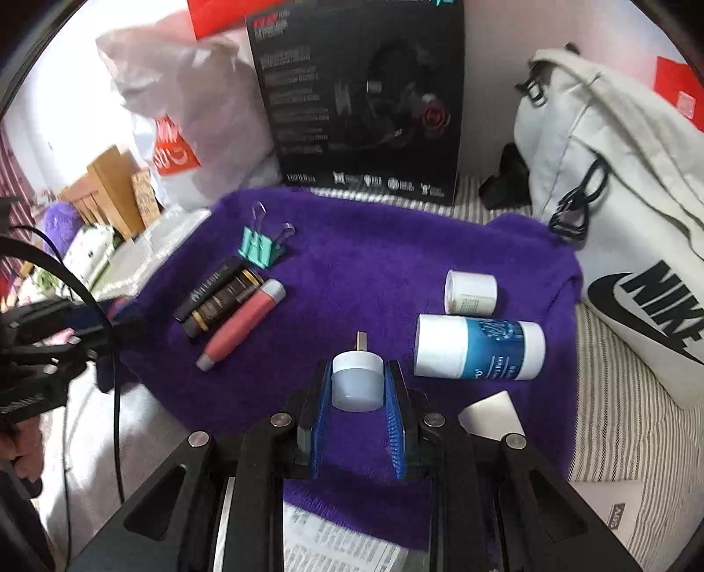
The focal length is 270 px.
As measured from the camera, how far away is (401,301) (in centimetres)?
19.3

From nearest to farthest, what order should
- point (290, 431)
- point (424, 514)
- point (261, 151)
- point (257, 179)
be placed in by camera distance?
1. point (290, 431)
2. point (424, 514)
3. point (261, 151)
4. point (257, 179)

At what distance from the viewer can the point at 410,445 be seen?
0.071 metres

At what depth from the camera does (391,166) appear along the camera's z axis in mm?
254

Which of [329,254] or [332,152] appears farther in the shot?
[332,152]

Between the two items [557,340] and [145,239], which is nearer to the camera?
[557,340]

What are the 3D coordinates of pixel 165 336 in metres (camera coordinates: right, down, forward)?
(-0.170, 0.034, 0.193)

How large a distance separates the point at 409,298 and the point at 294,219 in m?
0.135

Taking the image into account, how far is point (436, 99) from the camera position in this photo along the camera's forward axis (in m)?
0.181

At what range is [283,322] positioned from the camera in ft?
0.631

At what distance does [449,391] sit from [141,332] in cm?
19.0

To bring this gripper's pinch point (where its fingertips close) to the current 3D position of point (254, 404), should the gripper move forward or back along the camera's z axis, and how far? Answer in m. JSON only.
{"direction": "forward", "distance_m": 0.027}

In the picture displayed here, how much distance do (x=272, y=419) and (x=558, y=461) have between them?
13.6cm

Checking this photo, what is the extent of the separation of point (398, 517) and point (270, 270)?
20.7 centimetres

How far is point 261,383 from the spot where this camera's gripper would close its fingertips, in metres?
0.076

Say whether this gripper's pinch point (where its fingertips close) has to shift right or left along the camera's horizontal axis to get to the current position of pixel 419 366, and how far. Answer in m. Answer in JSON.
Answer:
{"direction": "right", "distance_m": 0.031}

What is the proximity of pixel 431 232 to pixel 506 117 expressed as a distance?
0.652ft

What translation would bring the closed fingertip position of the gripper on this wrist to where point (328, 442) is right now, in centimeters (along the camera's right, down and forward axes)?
(-1.8, 4.6, 0.9)

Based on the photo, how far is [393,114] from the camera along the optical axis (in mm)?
207

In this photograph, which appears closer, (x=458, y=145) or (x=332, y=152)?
(x=458, y=145)

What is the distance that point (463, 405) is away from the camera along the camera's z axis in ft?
0.469

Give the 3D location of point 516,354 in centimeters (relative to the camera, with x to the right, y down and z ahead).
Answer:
(8.6, 3.0, 12.6)

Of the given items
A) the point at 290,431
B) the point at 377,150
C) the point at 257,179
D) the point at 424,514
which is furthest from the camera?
the point at 257,179

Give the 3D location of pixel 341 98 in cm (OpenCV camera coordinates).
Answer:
(-1.6, -19.0, 20.7)

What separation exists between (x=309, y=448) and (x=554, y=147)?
22.4 cm

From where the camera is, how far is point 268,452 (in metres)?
0.063

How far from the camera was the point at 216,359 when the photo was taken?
0.170m
